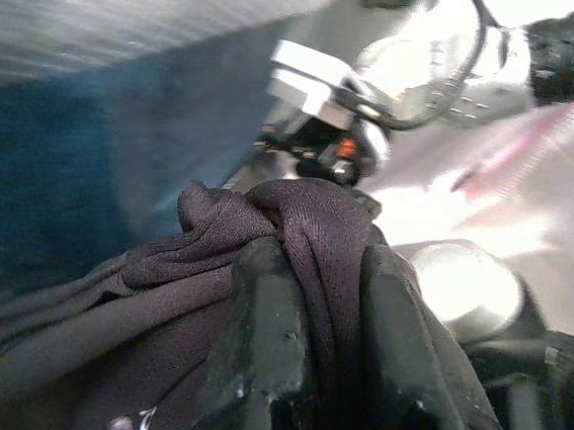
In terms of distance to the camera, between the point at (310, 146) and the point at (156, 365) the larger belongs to the point at (310, 146).
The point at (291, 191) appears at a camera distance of 3.8 in.
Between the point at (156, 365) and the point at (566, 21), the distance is 11.1 in.
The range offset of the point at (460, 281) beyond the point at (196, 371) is 8.8 in.
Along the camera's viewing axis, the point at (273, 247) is 3.3 in out.
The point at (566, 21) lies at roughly 9.4 in from the camera.
